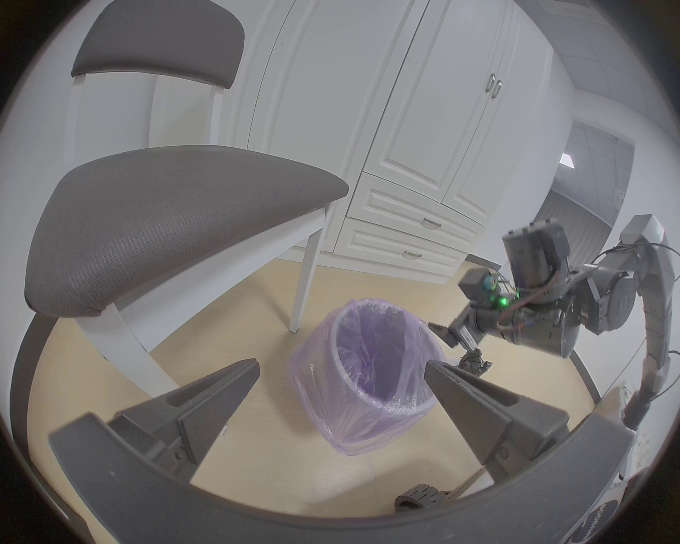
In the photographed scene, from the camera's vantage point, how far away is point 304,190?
6.79 inches

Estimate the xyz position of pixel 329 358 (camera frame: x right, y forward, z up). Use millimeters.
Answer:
(-15, 262, -128)

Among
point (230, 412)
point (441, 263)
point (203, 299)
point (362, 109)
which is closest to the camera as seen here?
point (230, 412)

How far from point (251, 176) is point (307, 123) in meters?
0.503

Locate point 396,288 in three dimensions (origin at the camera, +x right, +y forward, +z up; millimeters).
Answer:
(287, 906, -76)

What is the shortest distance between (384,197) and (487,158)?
55.3 cm

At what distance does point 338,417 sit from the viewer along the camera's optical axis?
0.786 feet

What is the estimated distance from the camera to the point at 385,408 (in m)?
0.213

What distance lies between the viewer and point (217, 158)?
0.607 ft

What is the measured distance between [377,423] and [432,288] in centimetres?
96.5

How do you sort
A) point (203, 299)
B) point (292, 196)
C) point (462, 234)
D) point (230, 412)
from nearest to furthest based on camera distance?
point (230, 412) < point (203, 299) < point (292, 196) < point (462, 234)

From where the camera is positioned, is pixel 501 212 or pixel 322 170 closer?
pixel 322 170

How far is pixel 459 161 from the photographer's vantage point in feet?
2.008

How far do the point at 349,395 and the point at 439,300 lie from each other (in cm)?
89.8

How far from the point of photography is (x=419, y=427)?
15.35 inches

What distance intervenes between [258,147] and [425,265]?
947 mm

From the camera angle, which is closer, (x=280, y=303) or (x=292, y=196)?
(x=292, y=196)

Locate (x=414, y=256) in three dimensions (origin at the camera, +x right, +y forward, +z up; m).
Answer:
(0.384, 0.899, 0.086)

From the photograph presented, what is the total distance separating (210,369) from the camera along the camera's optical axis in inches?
14.24

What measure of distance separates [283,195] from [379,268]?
823mm

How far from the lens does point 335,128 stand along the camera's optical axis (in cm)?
49.9

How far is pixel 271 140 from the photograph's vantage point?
490 mm

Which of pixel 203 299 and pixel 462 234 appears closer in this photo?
pixel 203 299
